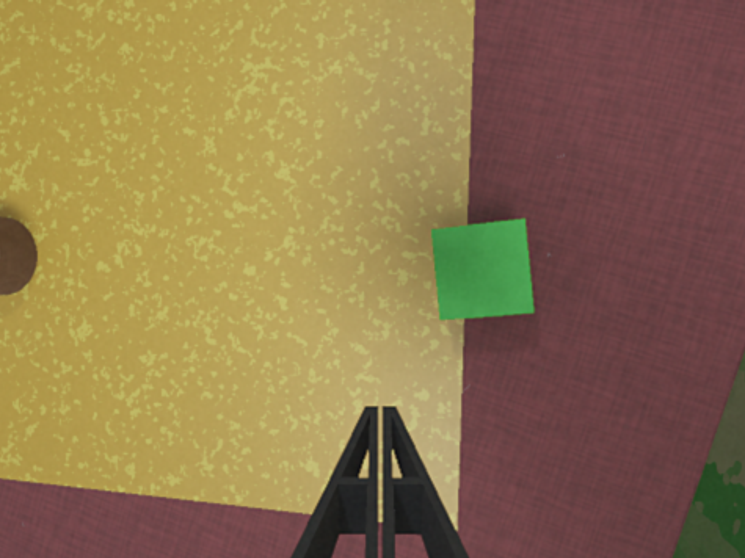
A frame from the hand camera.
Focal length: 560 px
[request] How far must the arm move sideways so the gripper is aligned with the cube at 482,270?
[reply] Right: 45 mm.
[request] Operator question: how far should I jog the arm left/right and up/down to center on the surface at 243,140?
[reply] Left: 77 mm / up: 38 mm.
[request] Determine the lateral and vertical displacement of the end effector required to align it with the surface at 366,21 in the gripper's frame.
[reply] Left: 8 mm / up: 99 mm.
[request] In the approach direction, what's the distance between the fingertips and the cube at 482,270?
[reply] 130 mm.
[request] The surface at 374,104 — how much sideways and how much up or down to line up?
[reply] Left: 4 mm / up: 57 mm.
